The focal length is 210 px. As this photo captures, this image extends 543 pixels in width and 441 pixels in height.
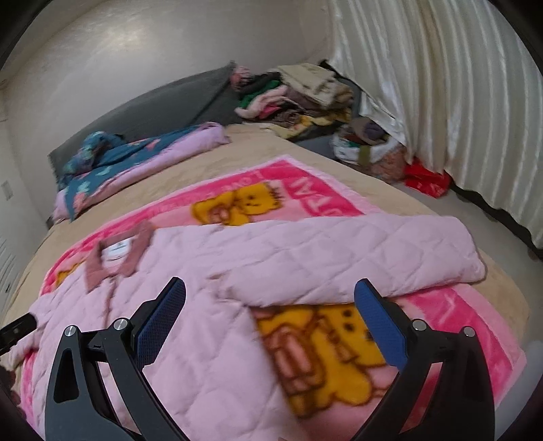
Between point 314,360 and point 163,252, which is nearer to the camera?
point 314,360

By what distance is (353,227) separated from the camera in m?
0.307

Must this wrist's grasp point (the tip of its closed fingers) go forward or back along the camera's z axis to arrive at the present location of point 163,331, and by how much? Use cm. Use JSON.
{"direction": "back", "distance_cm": 5.3}

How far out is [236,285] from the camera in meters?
0.246

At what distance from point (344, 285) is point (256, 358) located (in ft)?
0.417

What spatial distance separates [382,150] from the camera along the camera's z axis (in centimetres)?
112.8

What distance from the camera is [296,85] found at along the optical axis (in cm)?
132.1

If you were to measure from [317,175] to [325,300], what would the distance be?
1.221 feet

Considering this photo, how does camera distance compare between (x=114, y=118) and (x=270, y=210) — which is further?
(x=114, y=118)

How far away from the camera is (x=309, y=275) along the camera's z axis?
0.240m

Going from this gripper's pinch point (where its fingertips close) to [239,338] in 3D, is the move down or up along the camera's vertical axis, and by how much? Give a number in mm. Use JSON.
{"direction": "down", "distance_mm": 91}

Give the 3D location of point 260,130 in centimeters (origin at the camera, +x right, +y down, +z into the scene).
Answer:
(-6.8, -59.7, 126.3)

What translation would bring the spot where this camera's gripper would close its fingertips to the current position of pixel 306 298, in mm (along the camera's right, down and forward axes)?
(39, 49, 90)

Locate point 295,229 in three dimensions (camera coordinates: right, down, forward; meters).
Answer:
(0.038, 0.011, 0.324)

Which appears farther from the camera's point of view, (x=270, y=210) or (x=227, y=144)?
(x=227, y=144)

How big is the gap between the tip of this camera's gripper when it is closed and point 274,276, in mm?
120

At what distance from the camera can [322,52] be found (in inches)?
57.39

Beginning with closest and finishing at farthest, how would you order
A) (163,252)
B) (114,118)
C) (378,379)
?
(378,379)
(163,252)
(114,118)

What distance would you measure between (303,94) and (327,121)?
0.955 ft

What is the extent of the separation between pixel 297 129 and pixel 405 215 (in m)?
1.264

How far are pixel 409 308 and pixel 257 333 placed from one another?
188mm

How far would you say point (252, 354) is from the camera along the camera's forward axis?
18.3cm

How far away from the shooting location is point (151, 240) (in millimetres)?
405

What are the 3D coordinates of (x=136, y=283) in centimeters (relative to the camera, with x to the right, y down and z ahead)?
(-24.3, 11.2, 31.1)

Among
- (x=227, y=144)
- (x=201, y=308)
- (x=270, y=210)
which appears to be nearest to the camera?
(x=201, y=308)

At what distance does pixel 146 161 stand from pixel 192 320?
3.686ft

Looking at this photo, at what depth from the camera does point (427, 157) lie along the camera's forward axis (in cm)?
103.6
